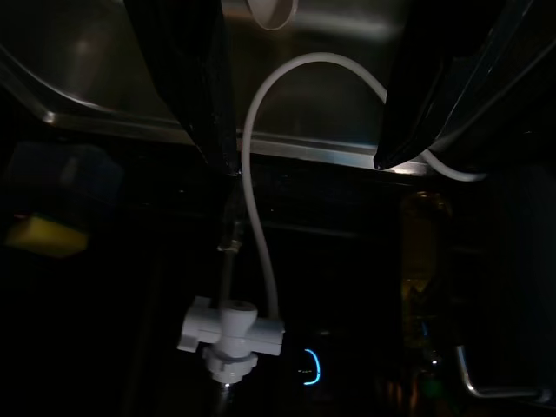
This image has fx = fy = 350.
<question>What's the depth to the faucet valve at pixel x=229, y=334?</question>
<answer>approximately 0.281 meters</answer>
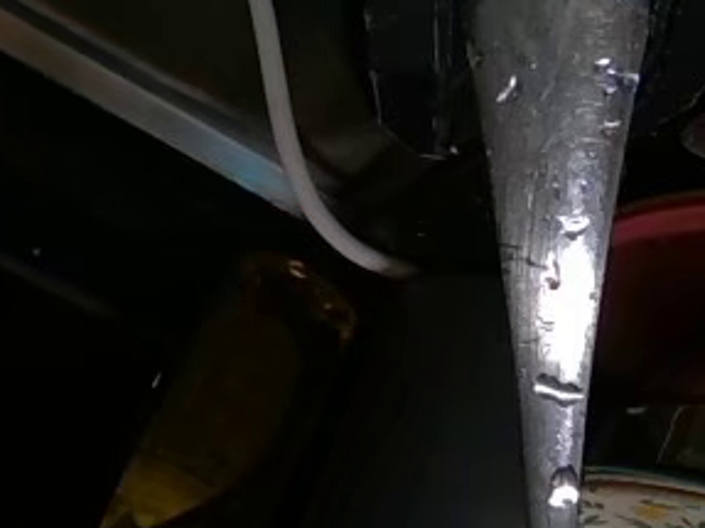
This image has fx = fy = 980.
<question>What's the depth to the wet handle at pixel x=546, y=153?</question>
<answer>approximately 0.080 meters</answer>
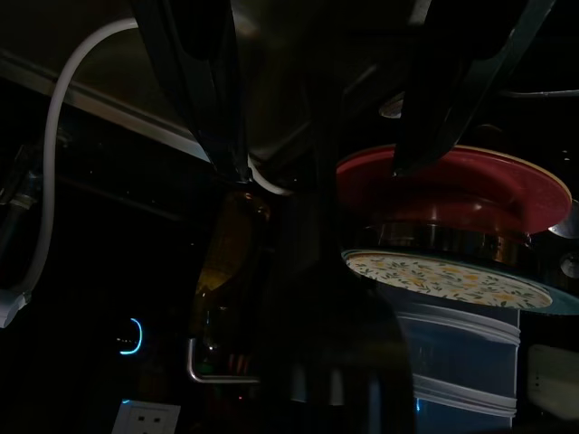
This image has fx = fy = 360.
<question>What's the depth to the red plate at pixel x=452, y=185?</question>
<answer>approximately 0.329 meters</answer>
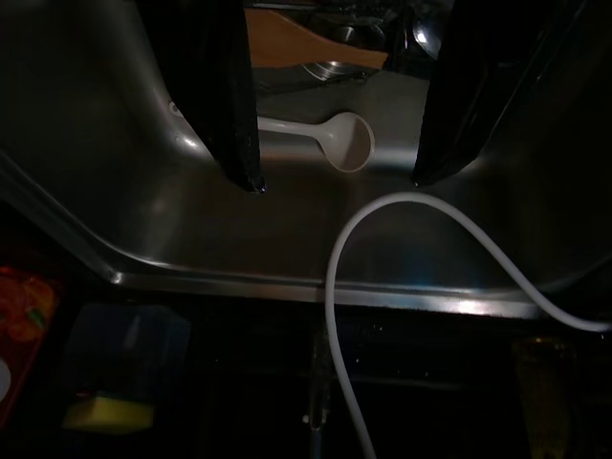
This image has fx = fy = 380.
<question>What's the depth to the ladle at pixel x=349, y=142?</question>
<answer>approximately 0.484 meters</answer>
